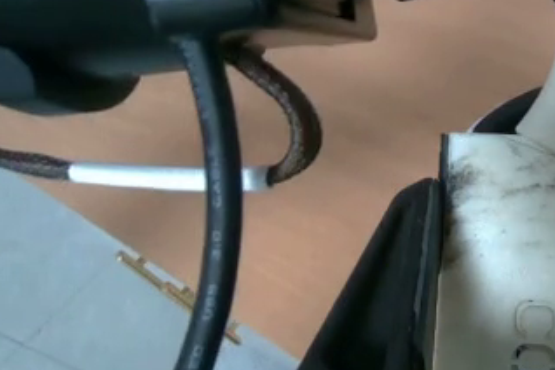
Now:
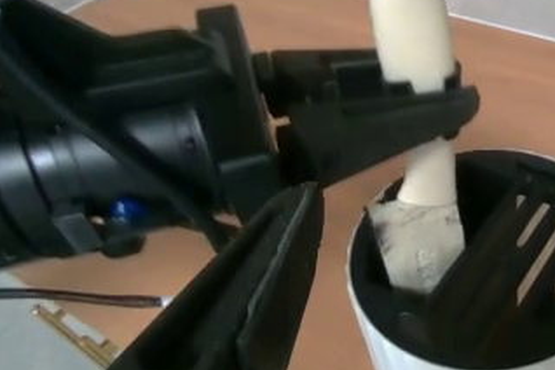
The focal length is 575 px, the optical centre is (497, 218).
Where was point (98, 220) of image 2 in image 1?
moved
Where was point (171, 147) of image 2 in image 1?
moved
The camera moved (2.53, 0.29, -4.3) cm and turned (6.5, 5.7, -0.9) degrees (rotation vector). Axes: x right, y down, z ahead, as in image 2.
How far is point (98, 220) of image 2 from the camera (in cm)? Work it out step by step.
Same point in image 1: it moved, so can't triangulate
Depth by eye ~ 22.5 cm
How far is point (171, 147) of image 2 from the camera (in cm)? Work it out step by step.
Same point in image 1: it moved, so can't triangulate
Depth by eye ~ 21.6 cm
